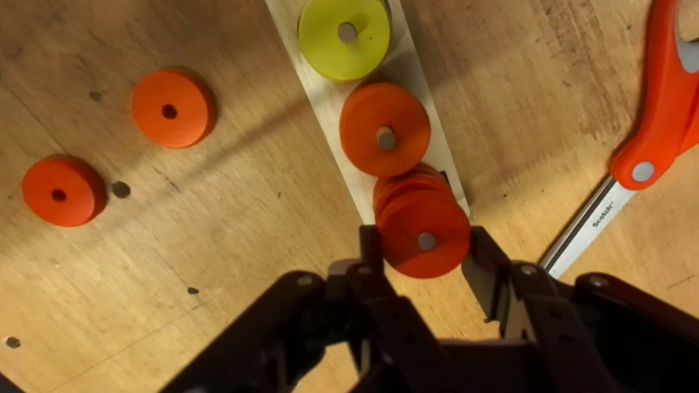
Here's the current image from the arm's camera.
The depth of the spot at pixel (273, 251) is 0.228 metres.
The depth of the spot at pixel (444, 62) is 0.191 metres.
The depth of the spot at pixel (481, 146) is 0.207 metres.
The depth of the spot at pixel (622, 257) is 0.235 metres.
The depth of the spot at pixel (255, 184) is 0.212 metres.
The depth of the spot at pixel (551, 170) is 0.213 metres.
